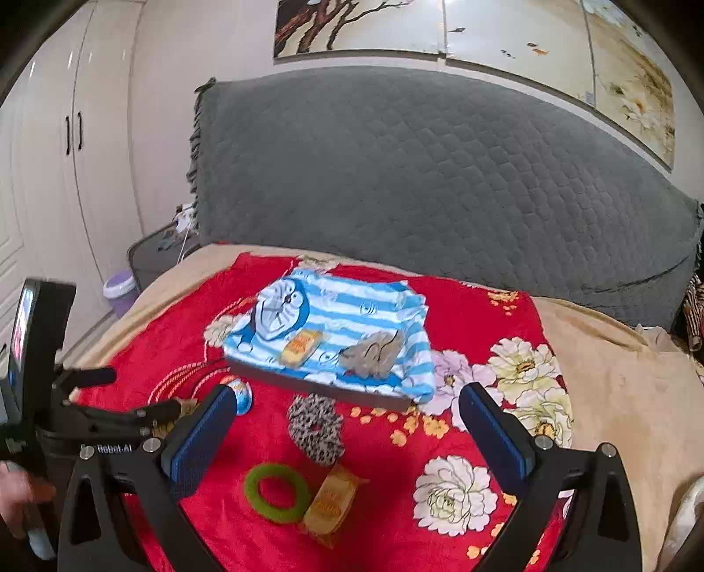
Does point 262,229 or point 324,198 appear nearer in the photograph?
point 324,198

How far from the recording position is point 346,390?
36.7 cm

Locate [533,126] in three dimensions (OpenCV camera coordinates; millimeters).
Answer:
(508, -502, 488)

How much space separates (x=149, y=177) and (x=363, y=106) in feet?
4.211

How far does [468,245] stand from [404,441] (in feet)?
1.864

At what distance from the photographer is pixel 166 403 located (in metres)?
0.163

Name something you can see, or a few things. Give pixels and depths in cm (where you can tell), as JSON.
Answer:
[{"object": "ring", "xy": [277, 486]}, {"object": "grey quilted headboard", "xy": [418, 185], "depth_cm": 65.2}, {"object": "yellow snack packet", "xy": [330, 502], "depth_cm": 24.0}]

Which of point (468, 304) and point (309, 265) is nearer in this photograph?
point (468, 304)

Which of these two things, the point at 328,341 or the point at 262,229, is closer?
the point at 328,341

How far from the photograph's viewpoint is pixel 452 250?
0.705 meters

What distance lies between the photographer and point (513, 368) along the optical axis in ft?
1.330

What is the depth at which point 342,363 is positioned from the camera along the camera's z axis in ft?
1.421

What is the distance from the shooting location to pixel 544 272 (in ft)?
2.130

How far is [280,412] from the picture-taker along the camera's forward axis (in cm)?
36.3

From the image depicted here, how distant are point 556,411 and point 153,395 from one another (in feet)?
2.112

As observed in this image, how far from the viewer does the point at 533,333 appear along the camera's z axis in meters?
0.467

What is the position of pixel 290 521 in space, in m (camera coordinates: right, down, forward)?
(-0.067, 0.239, 0.227)

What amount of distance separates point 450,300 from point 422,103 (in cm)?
53.0
